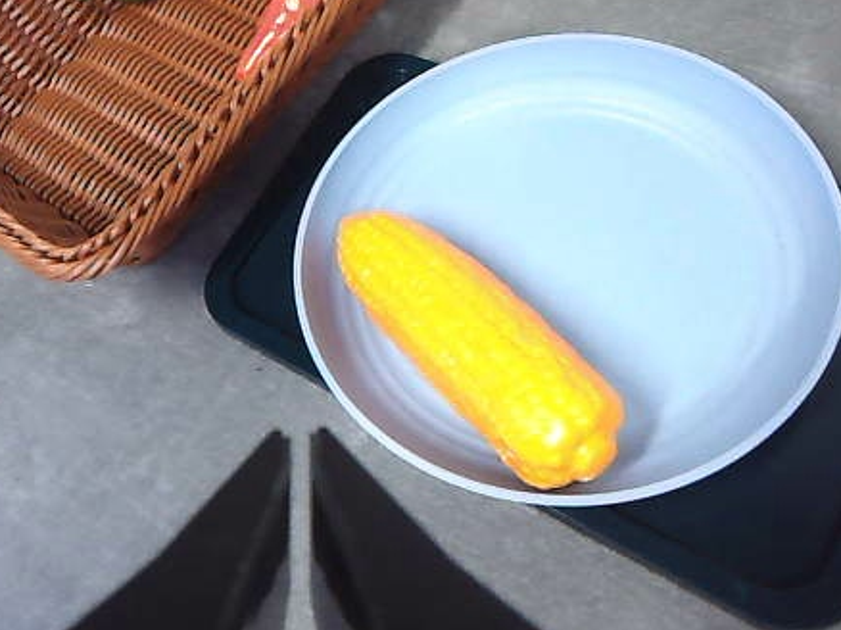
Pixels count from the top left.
(1) Of right or left, which half of the picture contains the part of the black tray at <818, 538>?
Solution: right
(2) Is a leftward sweep from the image centre the one that risks meeting the black tray at <818, 538>?
Solution: no
